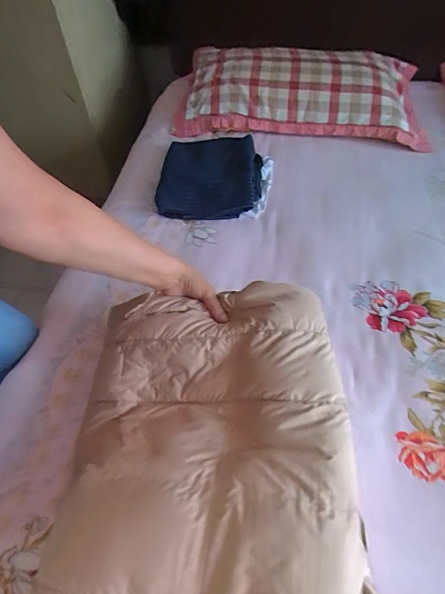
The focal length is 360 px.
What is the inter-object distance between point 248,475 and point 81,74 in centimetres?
135.1

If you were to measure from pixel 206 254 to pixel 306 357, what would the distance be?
0.41m

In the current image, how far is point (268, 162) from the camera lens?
97.7 centimetres

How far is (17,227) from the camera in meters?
0.36

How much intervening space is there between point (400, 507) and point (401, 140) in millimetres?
909

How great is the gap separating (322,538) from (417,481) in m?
0.23

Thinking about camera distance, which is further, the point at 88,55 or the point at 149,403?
the point at 88,55

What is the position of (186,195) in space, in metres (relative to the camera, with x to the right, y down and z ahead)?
(-0.090, -0.254, 0.906)

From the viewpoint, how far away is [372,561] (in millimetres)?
469

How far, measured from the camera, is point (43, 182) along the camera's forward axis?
378 mm

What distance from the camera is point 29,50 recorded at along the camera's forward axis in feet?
3.84

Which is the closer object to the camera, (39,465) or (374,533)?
(374,533)

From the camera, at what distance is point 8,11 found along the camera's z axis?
110.0 cm

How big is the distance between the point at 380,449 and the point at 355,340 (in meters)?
0.20

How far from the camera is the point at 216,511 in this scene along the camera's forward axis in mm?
409

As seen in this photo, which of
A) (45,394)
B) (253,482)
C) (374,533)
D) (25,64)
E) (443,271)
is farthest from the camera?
(25,64)

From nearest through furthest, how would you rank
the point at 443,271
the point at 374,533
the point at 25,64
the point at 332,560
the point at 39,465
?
1. the point at 332,560
2. the point at 374,533
3. the point at 39,465
4. the point at 443,271
5. the point at 25,64

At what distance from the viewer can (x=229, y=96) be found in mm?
1054

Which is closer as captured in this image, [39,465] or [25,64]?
[39,465]

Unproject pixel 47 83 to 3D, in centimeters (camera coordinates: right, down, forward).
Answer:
(-60.3, -73.3, 123.9)

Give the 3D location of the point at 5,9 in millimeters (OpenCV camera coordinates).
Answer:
(-661, -877, 1099)

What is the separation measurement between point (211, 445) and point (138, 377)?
15.6 cm

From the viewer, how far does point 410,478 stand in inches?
20.76
